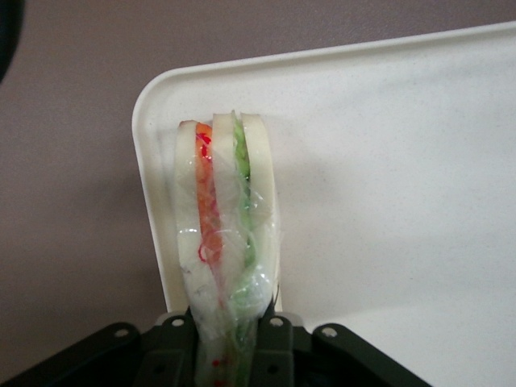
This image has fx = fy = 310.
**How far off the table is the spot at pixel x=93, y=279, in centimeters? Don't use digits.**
Zero centimetres.

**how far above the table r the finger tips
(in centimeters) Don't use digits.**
Five centimetres.

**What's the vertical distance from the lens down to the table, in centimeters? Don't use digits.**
Twenty centimetres.

